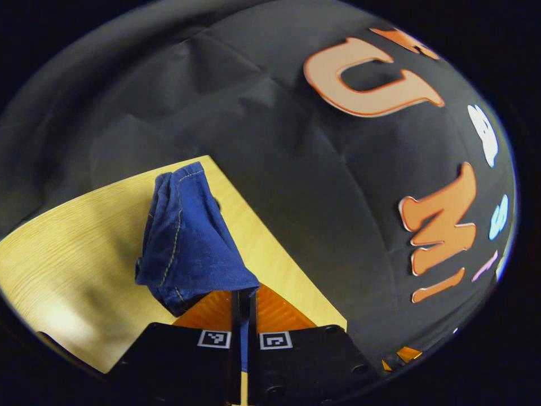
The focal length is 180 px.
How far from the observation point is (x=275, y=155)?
0.495 meters

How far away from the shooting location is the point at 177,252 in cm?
11.0

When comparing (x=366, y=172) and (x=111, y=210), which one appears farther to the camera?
(x=366, y=172)

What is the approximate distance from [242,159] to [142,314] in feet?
1.675

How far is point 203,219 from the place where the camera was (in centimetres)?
13.8

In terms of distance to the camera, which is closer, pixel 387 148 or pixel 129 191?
pixel 129 191

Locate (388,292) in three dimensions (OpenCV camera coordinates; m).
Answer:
(0.521, 0.414, 0.555)

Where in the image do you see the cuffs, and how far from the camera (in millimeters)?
[186, 237], 120 millimeters

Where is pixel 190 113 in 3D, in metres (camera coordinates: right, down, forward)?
(-0.240, -0.325, 0.461)

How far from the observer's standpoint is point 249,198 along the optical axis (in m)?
0.593

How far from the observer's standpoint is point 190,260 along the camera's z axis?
112 millimetres

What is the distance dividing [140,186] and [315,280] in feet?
2.290

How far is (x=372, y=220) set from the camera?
0.464m

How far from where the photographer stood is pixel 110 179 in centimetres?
49.5

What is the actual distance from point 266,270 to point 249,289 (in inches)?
15.53

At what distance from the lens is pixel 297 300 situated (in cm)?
50.1

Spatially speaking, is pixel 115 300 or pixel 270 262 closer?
pixel 115 300

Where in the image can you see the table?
(71, 247)

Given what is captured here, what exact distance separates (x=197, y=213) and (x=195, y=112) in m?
0.496
